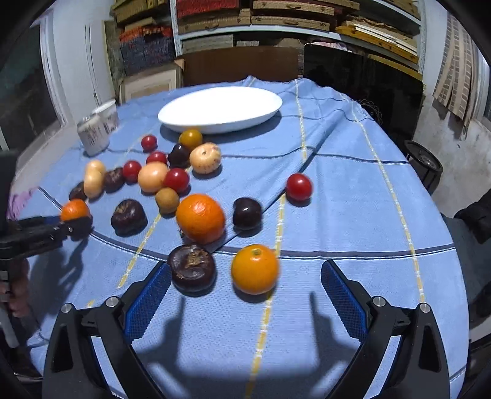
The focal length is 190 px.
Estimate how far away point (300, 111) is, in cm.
37.4
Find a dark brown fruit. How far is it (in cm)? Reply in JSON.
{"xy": [192, 267], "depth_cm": 13.6}
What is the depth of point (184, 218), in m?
0.15
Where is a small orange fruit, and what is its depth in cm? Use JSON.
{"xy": [255, 269], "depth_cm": 12.0}
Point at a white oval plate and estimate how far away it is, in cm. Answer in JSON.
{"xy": [221, 106], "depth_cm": 39.5}
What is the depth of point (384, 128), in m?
1.04
